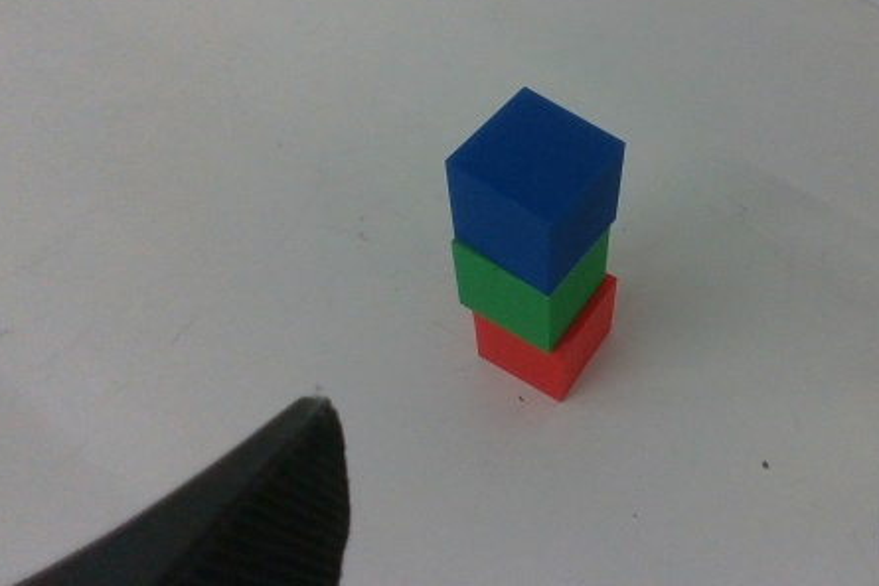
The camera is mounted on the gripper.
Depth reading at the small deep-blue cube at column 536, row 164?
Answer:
I'd estimate 33.7 cm.
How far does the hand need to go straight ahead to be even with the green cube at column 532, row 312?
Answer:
I'd say 24.5 cm.
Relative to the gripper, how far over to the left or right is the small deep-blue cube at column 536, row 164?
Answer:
Looks like 2.0 cm to the left.
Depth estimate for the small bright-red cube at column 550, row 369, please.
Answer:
Estimated at 42.4 cm.
